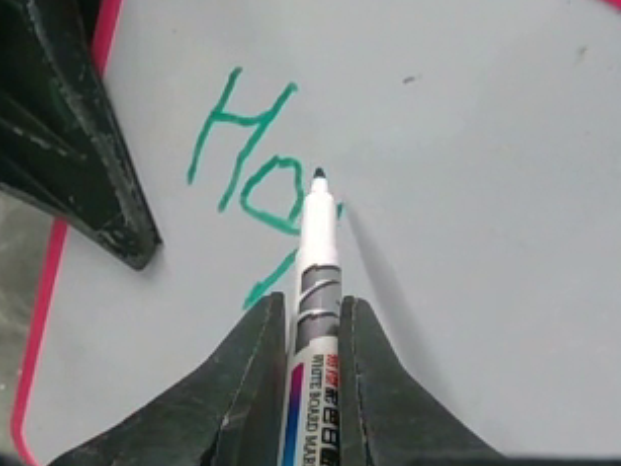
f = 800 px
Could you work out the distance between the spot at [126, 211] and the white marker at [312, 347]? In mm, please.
123 millimeters

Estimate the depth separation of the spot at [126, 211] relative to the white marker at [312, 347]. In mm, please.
106 millimeters

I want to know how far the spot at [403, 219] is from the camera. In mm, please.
208 millimeters

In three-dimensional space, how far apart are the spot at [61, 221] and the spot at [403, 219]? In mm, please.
134 millimeters

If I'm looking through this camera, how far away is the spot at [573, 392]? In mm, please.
200 millimeters

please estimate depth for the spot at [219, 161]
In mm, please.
232 millimeters

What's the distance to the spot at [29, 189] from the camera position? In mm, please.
254 millimeters

